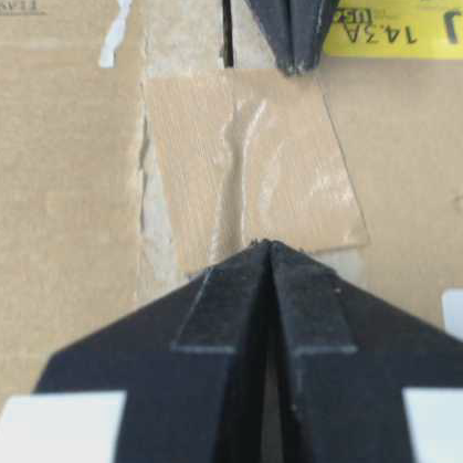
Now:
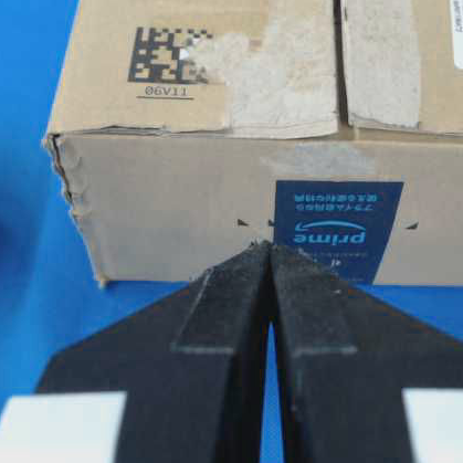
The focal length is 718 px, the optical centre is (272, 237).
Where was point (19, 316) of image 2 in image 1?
out of view
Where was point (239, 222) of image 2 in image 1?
out of view
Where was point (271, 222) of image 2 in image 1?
out of view
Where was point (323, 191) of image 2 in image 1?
out of view
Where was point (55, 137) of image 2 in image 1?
out of view
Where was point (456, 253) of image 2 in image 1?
out of view
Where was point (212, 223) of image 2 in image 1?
out of view
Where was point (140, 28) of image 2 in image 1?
out of view
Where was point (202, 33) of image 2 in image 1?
out of view
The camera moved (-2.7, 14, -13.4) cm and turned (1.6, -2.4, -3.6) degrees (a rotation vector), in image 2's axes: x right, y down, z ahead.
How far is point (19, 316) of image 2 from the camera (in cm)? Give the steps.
In image 1: out of view, so can't triangulate
Depth ~ 33.1 cm
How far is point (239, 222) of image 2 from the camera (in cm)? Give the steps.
In image 1: out of view, so can't triangulate
Depth ~ 30.5 cm
